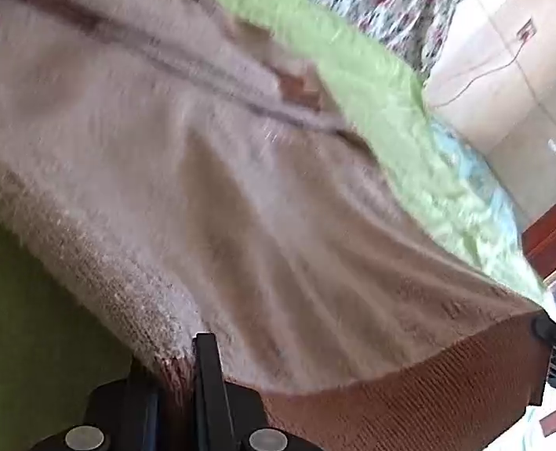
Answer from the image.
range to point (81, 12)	13 inches
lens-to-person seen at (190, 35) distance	not in frame
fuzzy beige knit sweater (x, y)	(186, 164)
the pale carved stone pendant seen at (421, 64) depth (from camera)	no pale carved stone pendant visible
